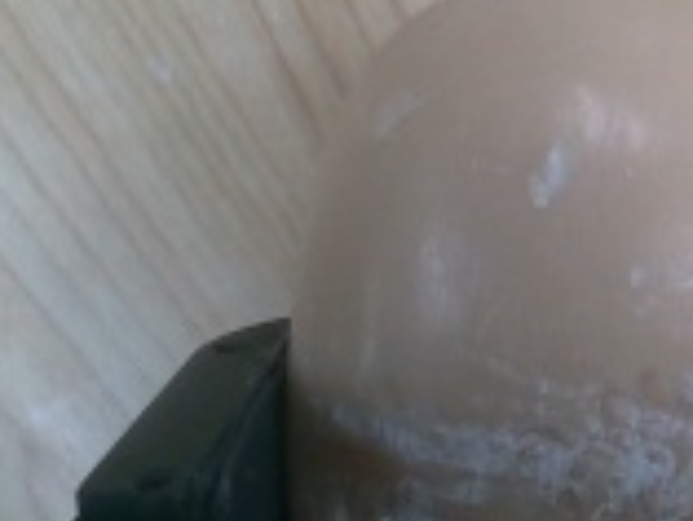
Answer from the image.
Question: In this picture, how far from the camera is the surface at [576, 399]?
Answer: 68 mm

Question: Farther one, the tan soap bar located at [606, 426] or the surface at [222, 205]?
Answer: The surface at [222, 205]

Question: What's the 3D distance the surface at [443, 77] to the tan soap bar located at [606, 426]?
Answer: 30 mm

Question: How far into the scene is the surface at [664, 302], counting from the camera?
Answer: 67 mm

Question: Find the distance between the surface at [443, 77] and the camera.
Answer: 76 mm

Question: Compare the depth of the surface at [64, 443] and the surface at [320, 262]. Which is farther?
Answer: The surface at [64, 443]

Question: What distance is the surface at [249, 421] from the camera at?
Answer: 77 mm

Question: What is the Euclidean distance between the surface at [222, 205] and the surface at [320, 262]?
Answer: 32 mm

